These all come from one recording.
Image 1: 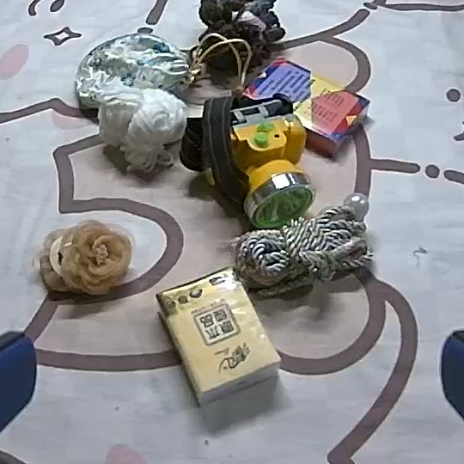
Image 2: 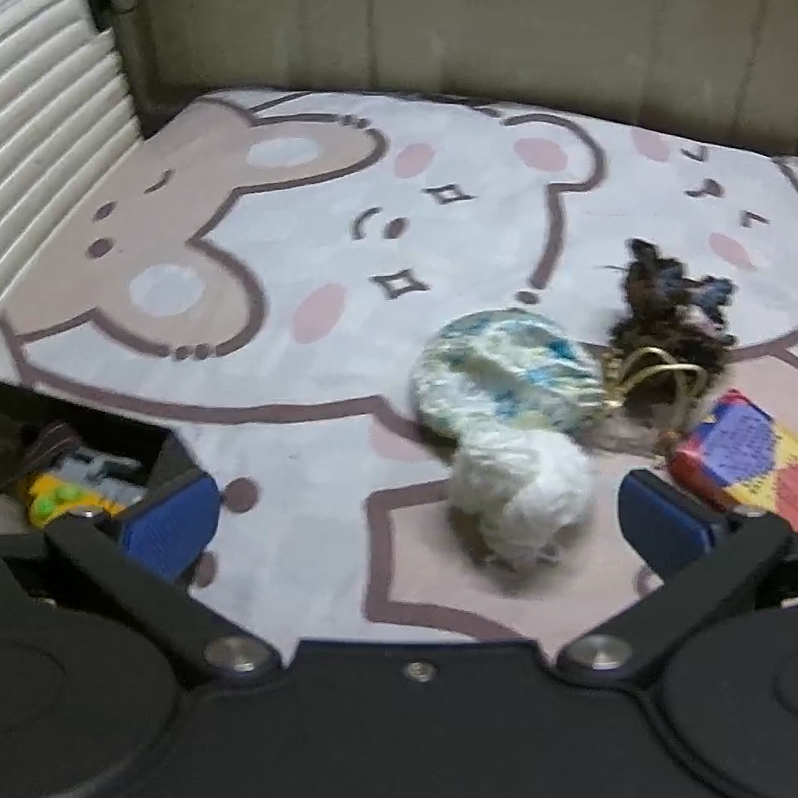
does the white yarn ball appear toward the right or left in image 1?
Left
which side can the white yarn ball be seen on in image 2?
Right
